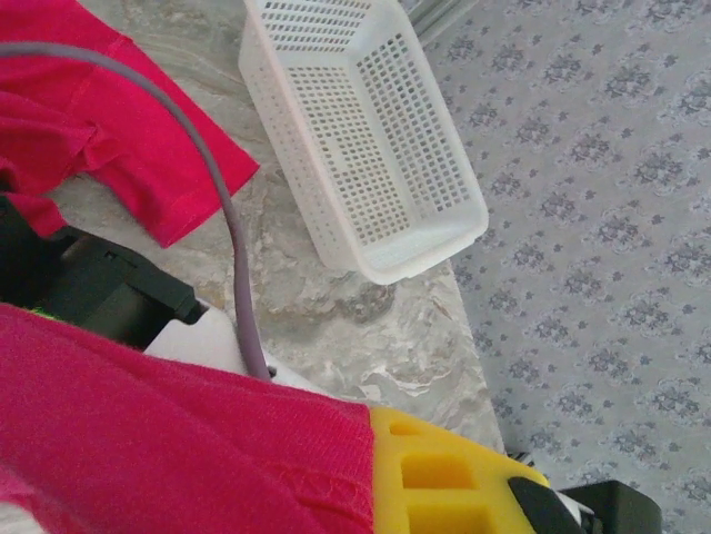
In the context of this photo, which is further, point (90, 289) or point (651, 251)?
point (651, 251)

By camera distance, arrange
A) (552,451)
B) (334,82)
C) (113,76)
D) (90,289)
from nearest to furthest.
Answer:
(90,289)
(113,76)
(334,82)
(552,451)

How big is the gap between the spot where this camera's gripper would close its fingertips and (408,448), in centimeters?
2.3

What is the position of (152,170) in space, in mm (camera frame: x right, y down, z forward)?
(-189, -88, 394)

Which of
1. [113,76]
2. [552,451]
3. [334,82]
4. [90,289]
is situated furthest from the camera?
[552,451]

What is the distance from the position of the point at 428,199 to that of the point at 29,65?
1.532 ft

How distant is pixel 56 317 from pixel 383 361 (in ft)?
1.416

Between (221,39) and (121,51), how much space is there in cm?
14.0

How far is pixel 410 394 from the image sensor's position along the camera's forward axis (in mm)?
569

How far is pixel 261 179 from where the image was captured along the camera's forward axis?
50.2 cm

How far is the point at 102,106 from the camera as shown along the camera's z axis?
38.3 centimetres

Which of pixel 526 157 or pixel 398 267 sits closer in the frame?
pixel 398 267

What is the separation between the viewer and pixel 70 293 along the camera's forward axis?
0.164 metres

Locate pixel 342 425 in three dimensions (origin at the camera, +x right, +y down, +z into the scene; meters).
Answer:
(-0.003, 0.028, 0.077)

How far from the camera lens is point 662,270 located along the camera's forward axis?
1.763 feet

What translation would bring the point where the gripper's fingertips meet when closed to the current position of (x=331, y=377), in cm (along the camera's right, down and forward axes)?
(-3.5, 9.0, 40.5)

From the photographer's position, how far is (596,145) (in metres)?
0.572

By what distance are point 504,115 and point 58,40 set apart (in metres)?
0.558

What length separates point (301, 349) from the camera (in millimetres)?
482

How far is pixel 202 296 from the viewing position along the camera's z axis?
42.5 cm

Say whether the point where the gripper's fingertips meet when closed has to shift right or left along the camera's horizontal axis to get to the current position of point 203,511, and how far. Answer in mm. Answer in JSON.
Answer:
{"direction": "left", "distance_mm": 21}

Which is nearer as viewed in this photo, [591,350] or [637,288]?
[637,288]

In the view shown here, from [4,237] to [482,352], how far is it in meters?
0.691

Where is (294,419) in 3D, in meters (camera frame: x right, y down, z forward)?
(-0.011, 0.026, 0.075)

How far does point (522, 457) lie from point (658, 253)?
382 mm

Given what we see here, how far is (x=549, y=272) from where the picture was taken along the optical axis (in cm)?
64.2

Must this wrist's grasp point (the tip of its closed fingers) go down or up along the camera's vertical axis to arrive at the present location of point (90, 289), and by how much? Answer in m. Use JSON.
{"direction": "up", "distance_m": 0.027}
